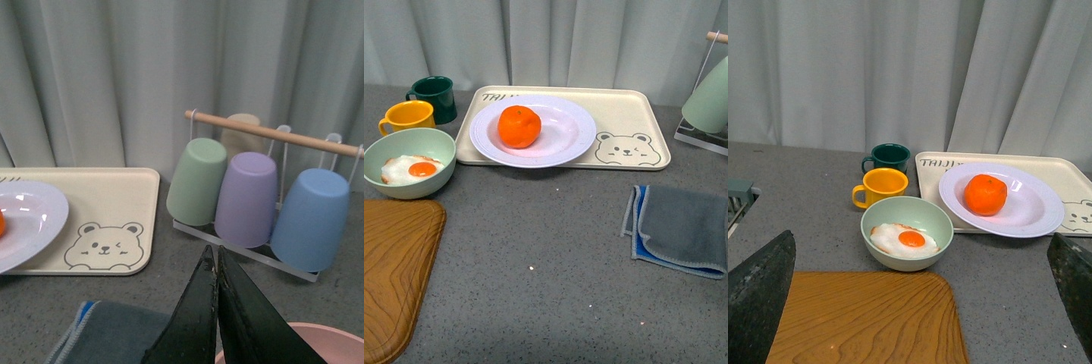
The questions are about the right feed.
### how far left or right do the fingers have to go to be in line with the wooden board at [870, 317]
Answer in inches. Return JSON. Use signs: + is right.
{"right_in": -1.4}

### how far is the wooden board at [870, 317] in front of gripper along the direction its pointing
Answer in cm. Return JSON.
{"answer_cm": 15.4}

